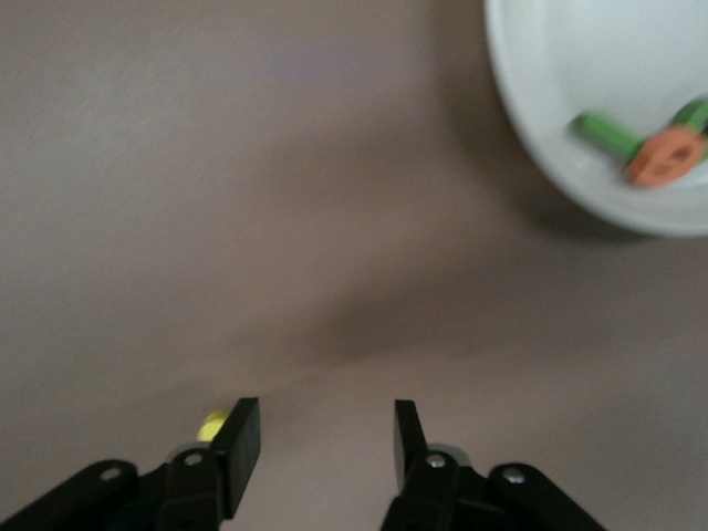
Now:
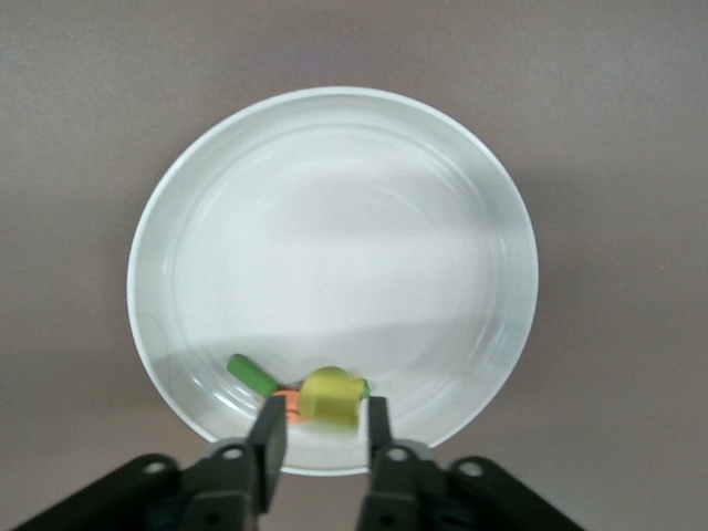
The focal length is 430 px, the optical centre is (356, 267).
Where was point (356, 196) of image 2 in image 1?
out of view
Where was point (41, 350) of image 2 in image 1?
[361, 174]
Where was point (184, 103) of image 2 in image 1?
out of view
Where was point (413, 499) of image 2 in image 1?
on the gripper
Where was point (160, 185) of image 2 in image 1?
out of view
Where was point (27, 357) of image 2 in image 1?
[348, 189]
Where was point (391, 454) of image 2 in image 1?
on the gripper
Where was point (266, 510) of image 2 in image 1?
on the gripper
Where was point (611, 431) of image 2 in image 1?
out of view
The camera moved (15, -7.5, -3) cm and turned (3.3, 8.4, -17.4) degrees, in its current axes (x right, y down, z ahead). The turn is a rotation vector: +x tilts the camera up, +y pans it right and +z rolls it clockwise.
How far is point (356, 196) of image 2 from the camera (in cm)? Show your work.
In image 1: out of view, so can't triangulate
Estimated depth ≈ 21.5 cm
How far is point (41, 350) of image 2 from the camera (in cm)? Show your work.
In image 1: (361, 174)
Lens distortion: small
Without the rotation = (361, 174) rotated by (-3.3, -8.4, 17.4) degrees = (323, 195)
Disparity in x = 323 - 41 = 282 px
Pixels from centre = 323 - 356 = -33 px
Depth = (focal length × move right - pixels from centre × move ahead) / disparity = (430 × 15 - (-33) × (-3)) / 282 = (6450 - 99) / 282 = 6351 / 282 = 22.5 cm
